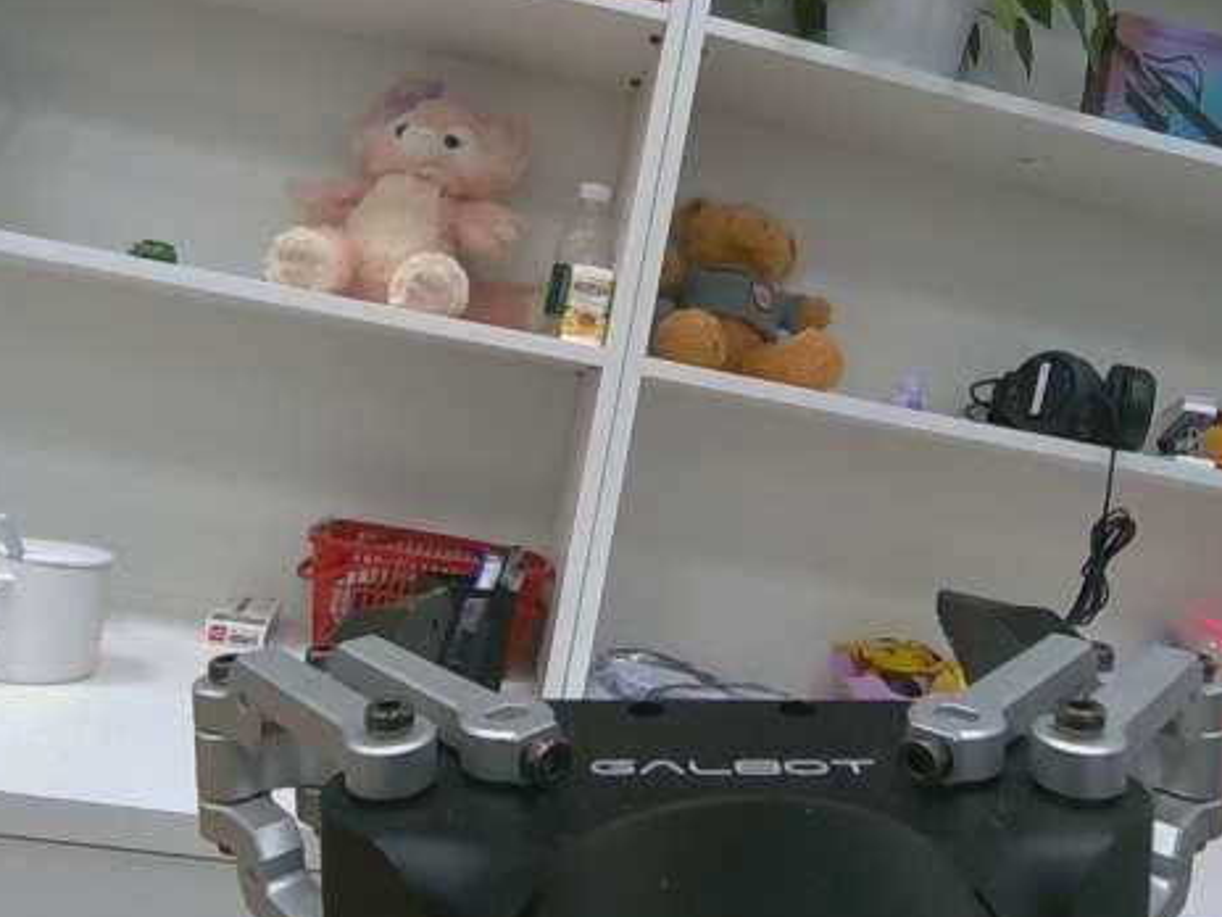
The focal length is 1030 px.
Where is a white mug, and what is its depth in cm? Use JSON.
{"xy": [40, 610], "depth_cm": 76.6}
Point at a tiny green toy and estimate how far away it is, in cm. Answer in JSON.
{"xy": [148, 251], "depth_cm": 96.8}
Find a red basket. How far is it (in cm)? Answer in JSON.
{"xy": [409, 573], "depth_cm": 100.0}
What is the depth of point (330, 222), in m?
1.08
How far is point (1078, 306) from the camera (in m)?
1.33
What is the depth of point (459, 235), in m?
1.08
